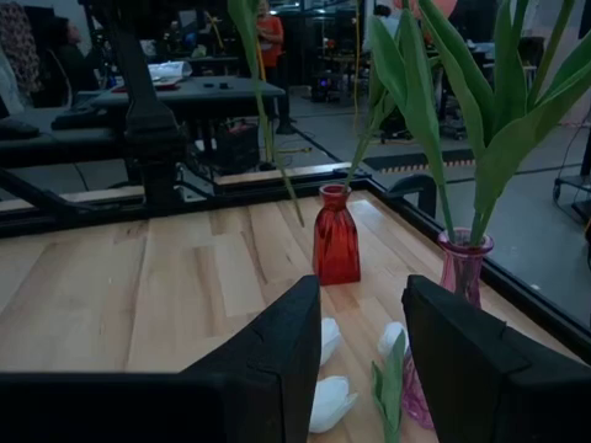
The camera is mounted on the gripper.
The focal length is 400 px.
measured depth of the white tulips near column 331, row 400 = 28.7 cm
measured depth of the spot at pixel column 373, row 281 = 47.2 cm
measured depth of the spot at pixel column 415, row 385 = 28.5 cm
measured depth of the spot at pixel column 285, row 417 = 6.4 cm
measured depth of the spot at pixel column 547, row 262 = 197.1 cm
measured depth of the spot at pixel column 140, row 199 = 70.2 cm
